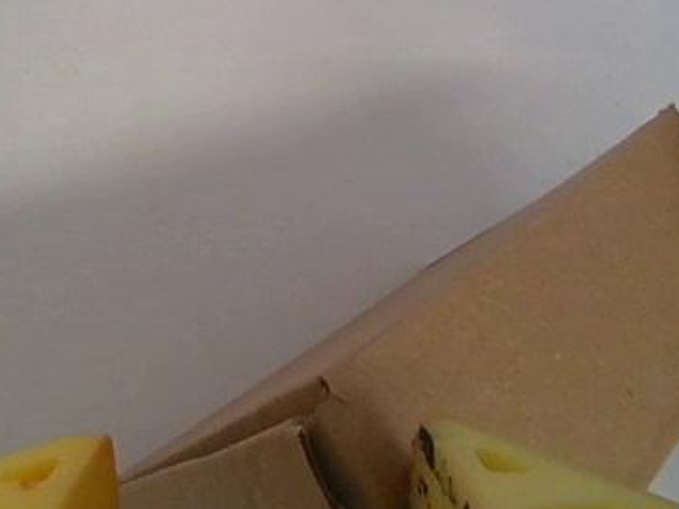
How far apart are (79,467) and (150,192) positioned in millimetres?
131

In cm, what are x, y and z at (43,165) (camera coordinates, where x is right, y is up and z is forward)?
(-7.8, 2.3, 18.4)

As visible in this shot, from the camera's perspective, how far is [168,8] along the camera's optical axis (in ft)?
0.758

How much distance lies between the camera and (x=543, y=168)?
1.086 ft

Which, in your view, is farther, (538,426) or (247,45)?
(247,45)

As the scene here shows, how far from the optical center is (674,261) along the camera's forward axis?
0.168 metres

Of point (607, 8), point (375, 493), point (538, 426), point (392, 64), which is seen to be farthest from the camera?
point (607, 8)

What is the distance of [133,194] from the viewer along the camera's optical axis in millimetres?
198

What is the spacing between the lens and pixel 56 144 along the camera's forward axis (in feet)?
0.619

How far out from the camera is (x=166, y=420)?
18.2cm

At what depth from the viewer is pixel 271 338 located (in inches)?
8.27

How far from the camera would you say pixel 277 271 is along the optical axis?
22.0 cm

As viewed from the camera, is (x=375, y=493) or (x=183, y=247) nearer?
(x=375, y=493)

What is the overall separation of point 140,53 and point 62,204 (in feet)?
0.198

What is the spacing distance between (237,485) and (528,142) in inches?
10.21

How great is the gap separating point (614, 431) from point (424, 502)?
5.6 cm

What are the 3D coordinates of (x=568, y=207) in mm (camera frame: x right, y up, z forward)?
(45, 10, 153)

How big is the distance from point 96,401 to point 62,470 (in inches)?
3.90

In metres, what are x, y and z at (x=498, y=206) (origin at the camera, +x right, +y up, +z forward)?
(0.063, 0.020, 0.300)

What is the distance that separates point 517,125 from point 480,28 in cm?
5.1

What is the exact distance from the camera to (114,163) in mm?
198

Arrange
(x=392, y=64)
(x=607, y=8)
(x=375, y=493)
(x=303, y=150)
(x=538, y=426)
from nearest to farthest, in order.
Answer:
(x=375, y=493) < (x=538, y=426) < (x=303, y=150) < (x=392, y=64) < (x=607, y=8)

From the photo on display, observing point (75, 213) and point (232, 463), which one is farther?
point (75, 213)
